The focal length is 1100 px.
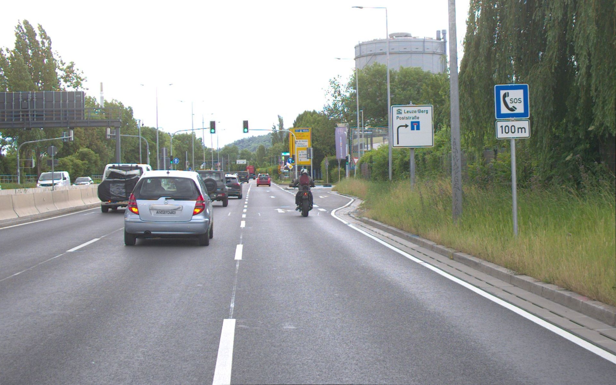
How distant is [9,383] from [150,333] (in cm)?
260

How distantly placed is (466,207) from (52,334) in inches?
540

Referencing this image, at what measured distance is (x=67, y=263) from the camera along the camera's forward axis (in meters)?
18.7

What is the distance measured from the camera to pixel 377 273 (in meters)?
17.1

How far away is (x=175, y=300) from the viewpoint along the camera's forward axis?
43.4ft

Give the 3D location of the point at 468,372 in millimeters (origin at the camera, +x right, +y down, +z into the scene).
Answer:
(1268, 1423, 8555)

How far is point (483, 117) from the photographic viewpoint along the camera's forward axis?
89.9 feet

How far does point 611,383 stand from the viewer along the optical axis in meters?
8.17

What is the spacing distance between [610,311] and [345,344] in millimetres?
3128

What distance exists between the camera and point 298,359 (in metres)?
9.11

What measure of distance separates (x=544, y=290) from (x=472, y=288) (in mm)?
1173

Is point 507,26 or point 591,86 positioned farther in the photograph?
point 507,26

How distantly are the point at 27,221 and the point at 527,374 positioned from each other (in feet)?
84.1

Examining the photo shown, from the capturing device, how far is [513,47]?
26254 mm

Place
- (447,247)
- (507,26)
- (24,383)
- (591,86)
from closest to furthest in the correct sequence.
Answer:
(24,383) < (447,247) < (591,86) < (507,26)

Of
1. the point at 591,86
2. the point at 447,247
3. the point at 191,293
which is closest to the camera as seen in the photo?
the point at 191,293

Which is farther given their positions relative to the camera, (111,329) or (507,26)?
(507,26)

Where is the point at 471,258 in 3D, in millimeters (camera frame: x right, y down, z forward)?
(2790, 1175, 18561)

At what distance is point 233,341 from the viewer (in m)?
10.1

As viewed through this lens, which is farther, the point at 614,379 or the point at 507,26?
the point at 507,26

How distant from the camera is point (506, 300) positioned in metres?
13.3

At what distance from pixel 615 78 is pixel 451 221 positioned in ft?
15.8

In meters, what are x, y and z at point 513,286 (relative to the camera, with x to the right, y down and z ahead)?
(2.84, 1.33, 15.05)
